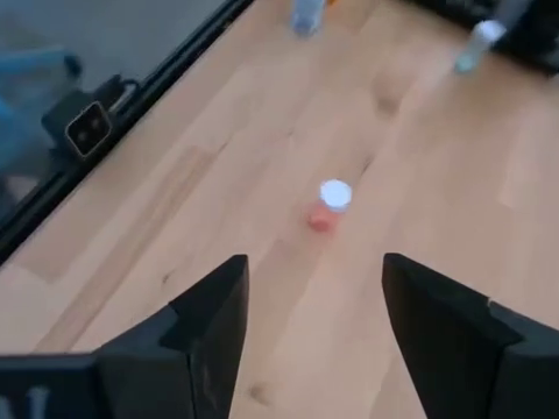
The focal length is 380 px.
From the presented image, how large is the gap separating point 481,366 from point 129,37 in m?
1.74

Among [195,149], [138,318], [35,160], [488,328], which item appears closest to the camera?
[488,328]

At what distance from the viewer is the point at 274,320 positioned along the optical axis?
330 millimetres

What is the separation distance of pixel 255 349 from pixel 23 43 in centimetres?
165.3

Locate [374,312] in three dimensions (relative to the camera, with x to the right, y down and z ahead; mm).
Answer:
(87, 94, 343)

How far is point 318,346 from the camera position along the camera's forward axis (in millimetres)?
326

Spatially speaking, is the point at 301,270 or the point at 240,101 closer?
the point at 301,270

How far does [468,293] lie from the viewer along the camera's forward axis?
78mm

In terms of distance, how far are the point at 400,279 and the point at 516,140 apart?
448mm

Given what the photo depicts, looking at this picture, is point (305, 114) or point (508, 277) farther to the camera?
point (305, 114)

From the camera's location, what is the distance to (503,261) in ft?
1.25

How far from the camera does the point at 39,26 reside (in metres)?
1.48

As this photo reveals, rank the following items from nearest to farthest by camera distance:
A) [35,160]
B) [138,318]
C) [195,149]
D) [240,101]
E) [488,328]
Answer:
[488,328], [138,318], [195,149], [240,101], [35,160]

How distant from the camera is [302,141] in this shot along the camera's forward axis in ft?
1.36

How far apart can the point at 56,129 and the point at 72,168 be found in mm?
46

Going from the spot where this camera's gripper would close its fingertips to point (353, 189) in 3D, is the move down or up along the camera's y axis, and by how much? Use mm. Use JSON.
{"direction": "up", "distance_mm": 39}

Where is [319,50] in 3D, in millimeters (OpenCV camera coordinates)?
(51, -202, 475)

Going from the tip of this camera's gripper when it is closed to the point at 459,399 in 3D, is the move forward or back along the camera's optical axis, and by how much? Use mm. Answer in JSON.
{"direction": "back", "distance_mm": 37}

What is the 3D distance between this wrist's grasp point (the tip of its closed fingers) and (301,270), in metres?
0.25

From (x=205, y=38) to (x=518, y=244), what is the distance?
0.43 m

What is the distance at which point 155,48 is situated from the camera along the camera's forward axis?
4.926 ft

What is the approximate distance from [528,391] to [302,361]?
0.933ft

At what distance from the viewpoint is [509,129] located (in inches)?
17.95

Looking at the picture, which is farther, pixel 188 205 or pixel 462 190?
pixel 462 190

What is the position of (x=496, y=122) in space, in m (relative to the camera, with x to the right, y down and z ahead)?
(0.270, -0.108, 0.459)

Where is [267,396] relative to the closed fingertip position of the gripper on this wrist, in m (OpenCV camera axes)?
(-0.022, 0.134, 0.196)

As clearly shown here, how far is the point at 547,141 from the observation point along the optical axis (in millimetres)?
456
